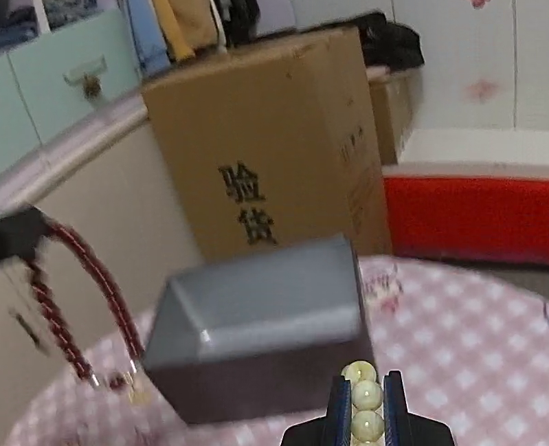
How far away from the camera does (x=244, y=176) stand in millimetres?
974

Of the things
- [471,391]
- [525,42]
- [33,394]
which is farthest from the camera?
[525,42]

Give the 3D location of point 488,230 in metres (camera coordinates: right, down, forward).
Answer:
(0.637, 0.009, 1.163)

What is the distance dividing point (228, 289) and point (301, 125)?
574mm

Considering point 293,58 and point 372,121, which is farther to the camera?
point 372,121

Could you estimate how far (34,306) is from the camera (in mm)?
747

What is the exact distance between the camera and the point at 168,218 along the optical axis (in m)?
1.11

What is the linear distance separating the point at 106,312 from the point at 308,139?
58.6 centimetres

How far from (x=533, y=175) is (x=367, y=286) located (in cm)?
98.5

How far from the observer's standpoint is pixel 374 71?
3.772ft

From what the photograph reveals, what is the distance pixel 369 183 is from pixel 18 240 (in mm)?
998

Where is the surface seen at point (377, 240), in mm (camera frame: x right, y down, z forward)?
(286, 46, 1162)

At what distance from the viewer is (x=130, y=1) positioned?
0.99 meters

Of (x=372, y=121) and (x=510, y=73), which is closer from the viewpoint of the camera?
(x=372, y=121)

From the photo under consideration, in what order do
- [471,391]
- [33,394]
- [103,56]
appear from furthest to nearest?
[103,56] > [33,394] > [471,391]

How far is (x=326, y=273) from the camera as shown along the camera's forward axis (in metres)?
0.31

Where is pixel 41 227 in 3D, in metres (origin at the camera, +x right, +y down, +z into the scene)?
(-0.092, -0.002, 0.150)

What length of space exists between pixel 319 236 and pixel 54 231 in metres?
0.86

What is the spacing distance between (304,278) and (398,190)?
3.204 feet

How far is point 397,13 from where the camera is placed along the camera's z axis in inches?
50.10

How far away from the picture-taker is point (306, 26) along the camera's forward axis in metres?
1.42

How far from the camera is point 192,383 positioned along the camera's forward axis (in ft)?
0.81

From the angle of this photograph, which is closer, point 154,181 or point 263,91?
point 263,91
